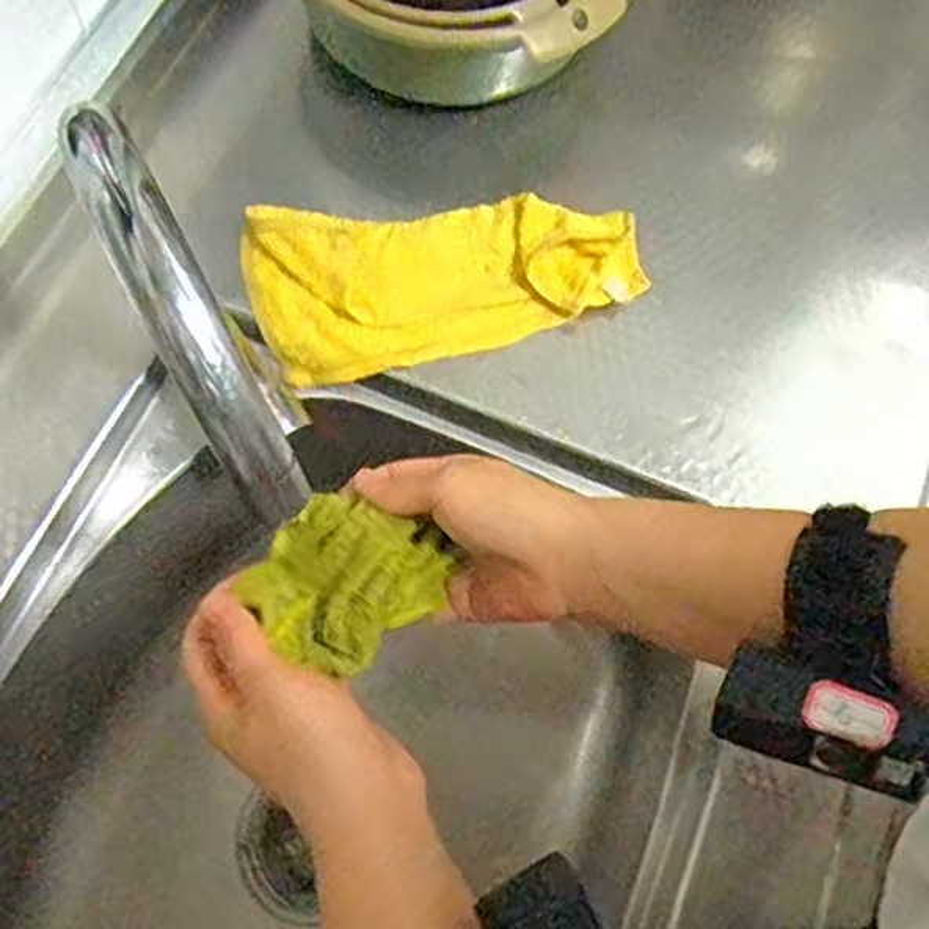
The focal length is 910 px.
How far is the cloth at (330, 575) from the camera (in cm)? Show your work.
Opposite edges: (283, 659), (429, 521)
Physical size ≈ 9.2 cm
Apparent size = √((429 - 283)² + (659 - 521)²) = 201 px
Distance = focal length × physical size / apparent size = 910 × 9.2 / 201 = 41.7 cm
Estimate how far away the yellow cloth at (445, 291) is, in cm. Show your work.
Opposite edges: (248, 299), (648, 280)
Physical size ≈ 25.4 cm
Apparent size = √((648 - 248)² + (299 - 280)²) = 400 px
Distance = focal length × physical size / apparent size = 910 × 25.4 / 400 = 57.8 cm
